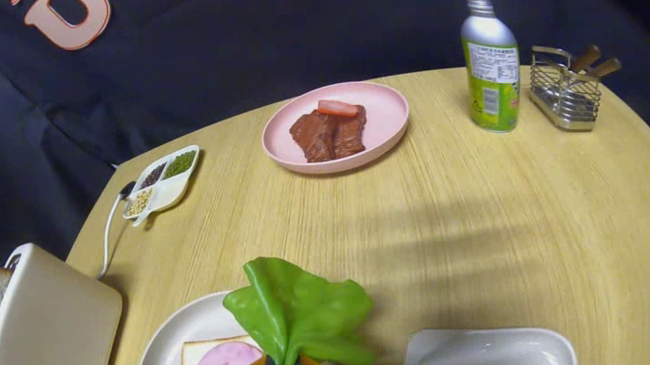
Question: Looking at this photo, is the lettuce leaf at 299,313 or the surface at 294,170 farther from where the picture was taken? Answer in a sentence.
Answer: Between the lettuce leaf at 299,313 and the surface at 294,170, the more distant from the lens is the surface at 294,170.

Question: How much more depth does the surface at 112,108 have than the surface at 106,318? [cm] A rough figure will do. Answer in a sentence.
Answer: Subtracting the depth of the surface at 106,318 from that of the surface at 112,108 gives 48 centimeters.

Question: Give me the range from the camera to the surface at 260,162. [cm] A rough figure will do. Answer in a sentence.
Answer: The range from the camera to the surface at 260,162 is 44 centimeters.

